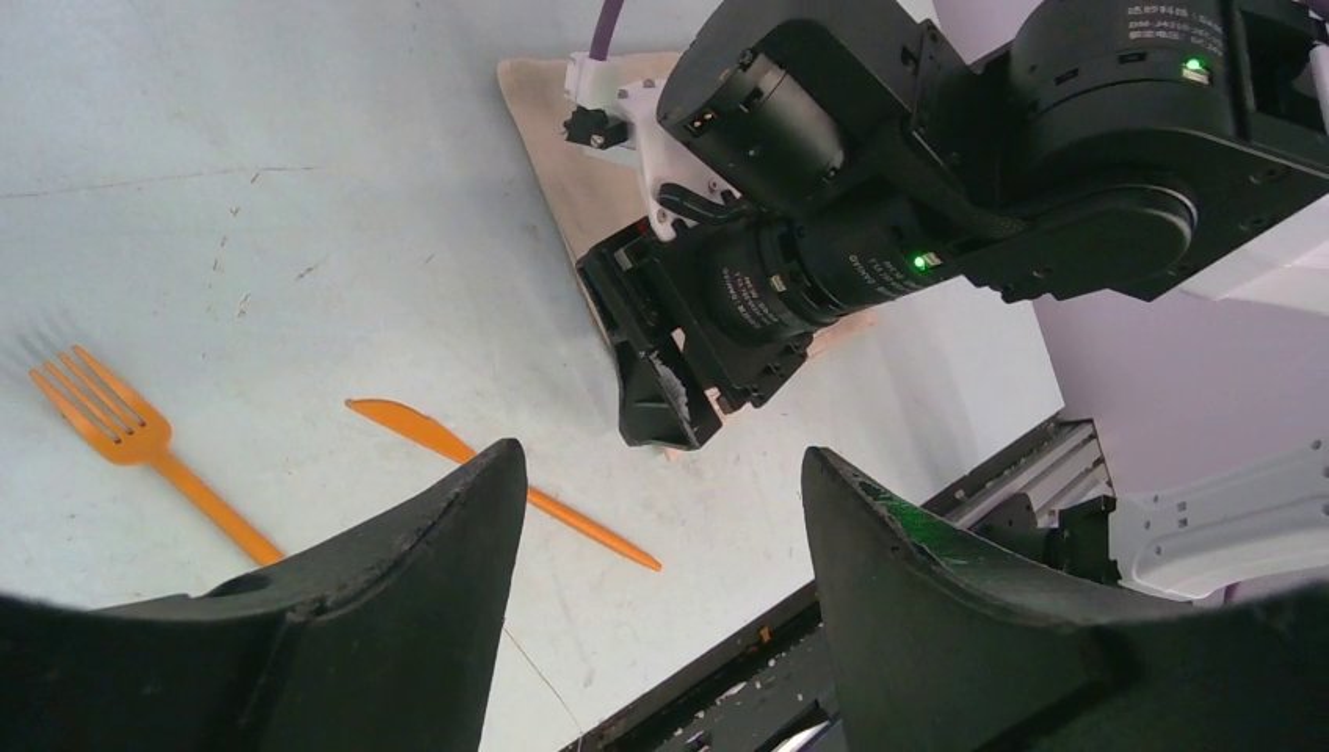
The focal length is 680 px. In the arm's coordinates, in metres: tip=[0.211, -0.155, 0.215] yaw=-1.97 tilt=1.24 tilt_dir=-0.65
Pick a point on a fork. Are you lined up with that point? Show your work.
Fork: pixel (118, 422)
Going straight down, the gripper lands at: (399, 516)
Offset right in the image ≈ -0.110 m
Offset up in the image ≈ 0.031 m
Image right, in the arm's axes = (cos(yaw), sin(yaw)) = (cos(-1.97), sin(-1.97)) = (-0.389, -0.921)
Image up, in the arm's axes = (-sin(yaw), cos(yaw)) = (0.921, -0.389)
Move = offset right · image right + offset up · image up = -0.110 · (-0.389, -0.921) + 0.031 · (0.921, -0.389) = (0.071, 0.089) m
Target = tip + move = (0.211, -0.155) + (0.071, 0.089) = (0.282, -0.066) m
Length of the move = √(0.071² + 0.089²) = 0.114 m
Lined up (within 0.02 m)? 0.114 ≥ 0.02, so no
